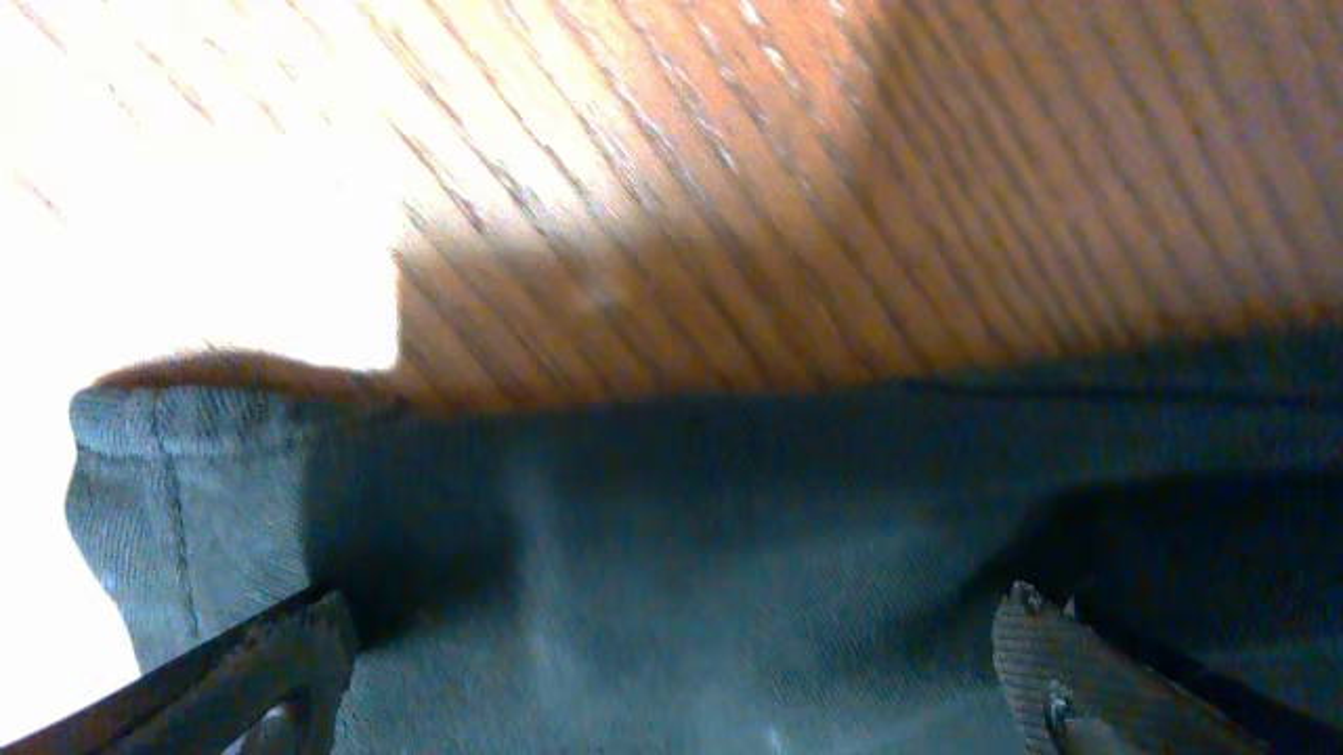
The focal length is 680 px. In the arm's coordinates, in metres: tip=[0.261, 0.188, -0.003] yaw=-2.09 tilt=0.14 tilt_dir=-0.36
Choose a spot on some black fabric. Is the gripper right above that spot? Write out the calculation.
Black fabric: at (693, 575)
Spot straight below the gripper: (671, 597)
Gap right in the picture ~ 0.004 m
Gap up in the picture ~ 0.003 m
Picture right, in the arm's axes = (cos(yaw), sin(yaw)) = (cos(-2.09), sin(-2.09)) = (-0.496, -0.868)
Picture up, in the arm's axes = (-sin(yaw), cos(yaw)) = (0.868, -0.496)
Move = gap right * picture right + gap up * picture up = 0.004 * (-0.496, -0.868) + 0.003 * (0.868, -0.496) = (0.001, -0.005) m
New position = tip + move = (0.261, 0.188) + (0.001, -0.005) = (0.262, 0.183) m
Length of the move = sqrt(0.001**2 + (-0.005)**2) = 0.005 m
Lined up (within 0.02 m)? 0.005 < 0.02, so yes
